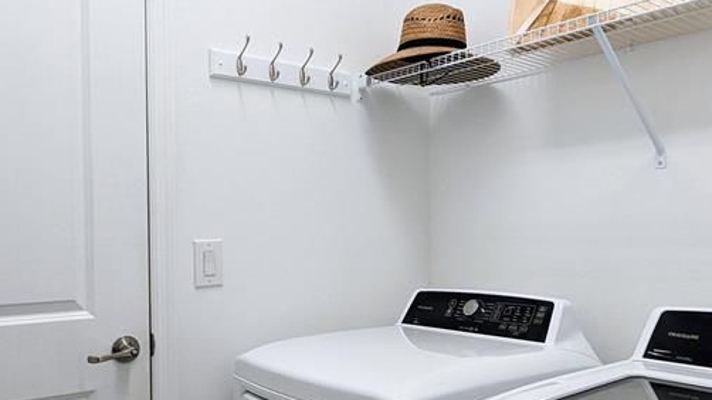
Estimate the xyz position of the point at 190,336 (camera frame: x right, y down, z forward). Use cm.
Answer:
(-43, 36, 181)

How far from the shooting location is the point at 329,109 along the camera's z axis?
2.11 meters

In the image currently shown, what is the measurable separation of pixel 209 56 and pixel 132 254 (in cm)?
55

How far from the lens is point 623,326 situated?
1751 millimetres

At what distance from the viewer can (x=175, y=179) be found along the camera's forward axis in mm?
1794

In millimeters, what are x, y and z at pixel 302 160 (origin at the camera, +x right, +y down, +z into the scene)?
(-151, -109, 2037)

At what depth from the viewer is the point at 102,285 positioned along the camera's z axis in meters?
1.69

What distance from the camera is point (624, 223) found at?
5.77ft

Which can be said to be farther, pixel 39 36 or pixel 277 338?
pixel 277 338

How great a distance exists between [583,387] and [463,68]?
103 cm

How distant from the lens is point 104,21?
173cm

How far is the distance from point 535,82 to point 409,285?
0.76 meters

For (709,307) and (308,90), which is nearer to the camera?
(709,307)

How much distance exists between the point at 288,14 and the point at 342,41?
195 mm

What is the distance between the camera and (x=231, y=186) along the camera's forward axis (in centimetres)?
190

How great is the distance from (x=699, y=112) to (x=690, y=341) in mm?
563

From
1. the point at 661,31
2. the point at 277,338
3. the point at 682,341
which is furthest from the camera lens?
the point at 277,338

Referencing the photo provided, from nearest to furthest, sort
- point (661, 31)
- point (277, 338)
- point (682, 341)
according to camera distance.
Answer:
point (682, 341), point (661, 31), point (277, 338)

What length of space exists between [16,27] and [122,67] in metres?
0.24

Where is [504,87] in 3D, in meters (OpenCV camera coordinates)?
(0.45, -0.33, 2.10)

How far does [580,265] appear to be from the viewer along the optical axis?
6.10 ft

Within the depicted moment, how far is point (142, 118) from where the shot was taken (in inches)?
69.5

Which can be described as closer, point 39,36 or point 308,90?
point 39,36
